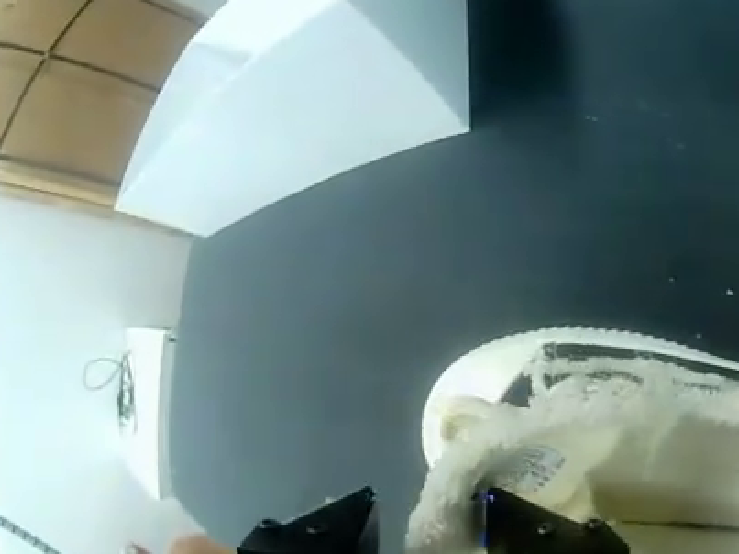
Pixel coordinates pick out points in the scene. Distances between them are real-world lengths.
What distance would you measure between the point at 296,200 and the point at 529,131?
0.23 meters

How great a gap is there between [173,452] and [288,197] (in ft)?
1.29

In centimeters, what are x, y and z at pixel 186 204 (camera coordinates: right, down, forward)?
(-19.7, -8.4, 38.2)

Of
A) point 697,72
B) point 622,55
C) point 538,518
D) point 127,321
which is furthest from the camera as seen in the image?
point 127,321

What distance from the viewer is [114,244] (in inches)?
42.64

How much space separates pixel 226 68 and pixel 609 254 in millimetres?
475

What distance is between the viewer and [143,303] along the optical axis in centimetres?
116.4

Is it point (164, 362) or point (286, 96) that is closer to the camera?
point (286, 96)

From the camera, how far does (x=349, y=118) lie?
0.830 feet

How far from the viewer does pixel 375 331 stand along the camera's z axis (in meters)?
0.28

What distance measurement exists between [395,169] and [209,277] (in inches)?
11.68

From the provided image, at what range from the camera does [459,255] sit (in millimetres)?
250

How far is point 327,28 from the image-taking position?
0.17m

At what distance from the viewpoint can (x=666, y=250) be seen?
0.17 metres

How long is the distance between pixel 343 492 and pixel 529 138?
0.949 feet

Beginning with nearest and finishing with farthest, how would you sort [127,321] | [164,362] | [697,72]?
1. [697,72]
2. [164,362]
3. [127,321]

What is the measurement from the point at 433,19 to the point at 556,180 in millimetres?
150

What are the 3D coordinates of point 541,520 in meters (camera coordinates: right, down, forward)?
(0.038, 0.054, 0.069)

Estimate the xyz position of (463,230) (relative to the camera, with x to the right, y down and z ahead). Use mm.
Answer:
(61, -32, 254)

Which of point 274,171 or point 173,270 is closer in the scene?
point 274,171

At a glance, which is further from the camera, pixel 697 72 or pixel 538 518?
pixel 697 72

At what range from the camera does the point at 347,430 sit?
0.890ft

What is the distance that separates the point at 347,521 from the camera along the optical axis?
7.9cm
